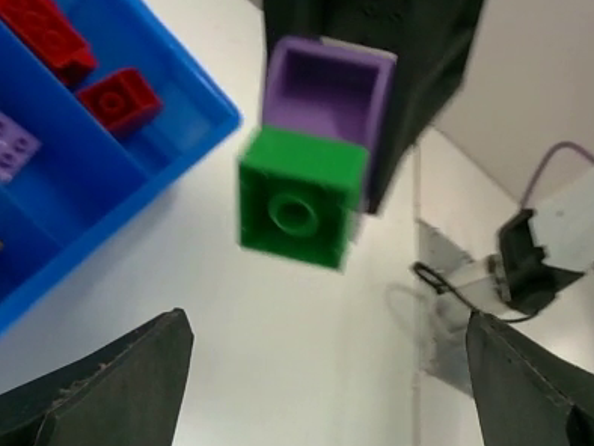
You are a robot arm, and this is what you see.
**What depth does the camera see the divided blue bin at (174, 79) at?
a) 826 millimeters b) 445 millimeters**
b

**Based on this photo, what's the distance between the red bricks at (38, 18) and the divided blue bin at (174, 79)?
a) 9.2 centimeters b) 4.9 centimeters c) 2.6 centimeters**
a

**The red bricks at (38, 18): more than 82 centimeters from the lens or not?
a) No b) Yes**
a

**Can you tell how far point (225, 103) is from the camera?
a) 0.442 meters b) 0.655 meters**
a

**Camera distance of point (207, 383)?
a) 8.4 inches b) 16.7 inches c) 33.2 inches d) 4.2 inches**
b

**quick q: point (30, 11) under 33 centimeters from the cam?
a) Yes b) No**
b

